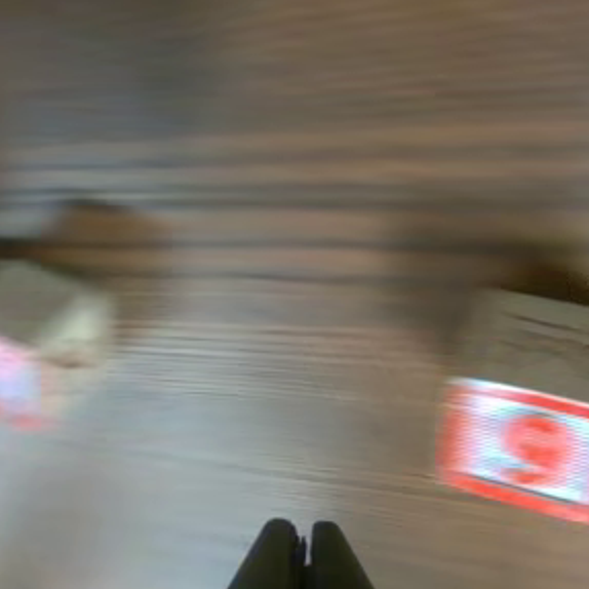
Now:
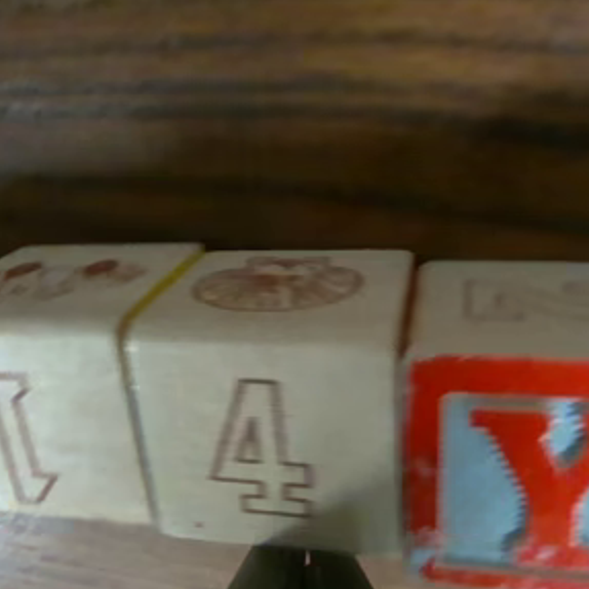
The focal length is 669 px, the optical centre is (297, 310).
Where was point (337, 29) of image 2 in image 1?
out of view
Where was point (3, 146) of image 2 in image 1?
out of view
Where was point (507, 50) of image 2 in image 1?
out of view
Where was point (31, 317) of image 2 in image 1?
out of view
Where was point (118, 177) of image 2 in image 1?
out of view
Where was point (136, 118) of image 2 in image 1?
out of view
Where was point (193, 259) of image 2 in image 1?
out of view
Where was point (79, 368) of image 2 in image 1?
out of view
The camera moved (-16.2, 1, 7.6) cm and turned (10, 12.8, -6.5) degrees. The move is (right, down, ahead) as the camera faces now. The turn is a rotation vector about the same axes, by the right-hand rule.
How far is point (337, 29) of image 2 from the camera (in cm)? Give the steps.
Match in image 1: out of view, so can't triangulate
Estimated depth ≈ 8.6 cm
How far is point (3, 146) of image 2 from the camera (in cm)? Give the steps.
Match in image 1: out of view, so can't triangulate
Estimated depth ≈ 10.3 cm
